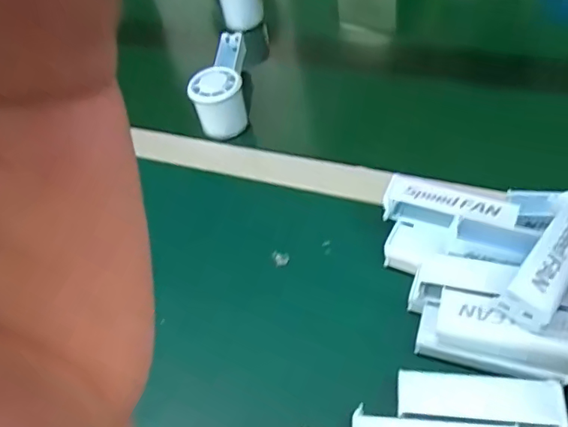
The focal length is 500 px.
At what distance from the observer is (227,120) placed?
0.555 meters

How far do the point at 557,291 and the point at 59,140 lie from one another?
315 mm

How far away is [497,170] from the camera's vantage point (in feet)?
2.473

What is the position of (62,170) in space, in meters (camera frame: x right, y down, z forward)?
(-0.029, -0.006, 0.067)

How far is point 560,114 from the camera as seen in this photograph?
2.391 ft

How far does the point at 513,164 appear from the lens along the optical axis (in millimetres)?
747

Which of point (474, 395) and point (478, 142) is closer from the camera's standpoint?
point (474, 395)

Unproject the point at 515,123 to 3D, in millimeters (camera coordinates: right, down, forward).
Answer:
(345, -134, 742)

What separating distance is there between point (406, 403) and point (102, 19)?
0.311 m

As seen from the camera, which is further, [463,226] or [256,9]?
[256,9]

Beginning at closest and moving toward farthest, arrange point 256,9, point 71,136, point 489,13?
point 71,136
point 256,9
point 489,13

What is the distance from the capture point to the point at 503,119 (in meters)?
0.746

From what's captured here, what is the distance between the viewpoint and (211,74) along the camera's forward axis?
0.550 metres

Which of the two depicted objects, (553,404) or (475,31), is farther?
(475,31)

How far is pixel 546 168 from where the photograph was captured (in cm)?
73.3

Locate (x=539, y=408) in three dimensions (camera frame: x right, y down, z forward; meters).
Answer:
(0.159, 0.121, 0.309)

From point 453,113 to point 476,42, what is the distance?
1.747ft

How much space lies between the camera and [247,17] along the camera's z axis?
70.9cm

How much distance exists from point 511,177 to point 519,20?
55.3 centimetres

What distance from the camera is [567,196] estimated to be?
13.65 inches

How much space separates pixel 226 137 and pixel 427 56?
86.5cm

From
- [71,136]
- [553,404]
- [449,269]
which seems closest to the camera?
[71,136]

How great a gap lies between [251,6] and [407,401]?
1.876ft
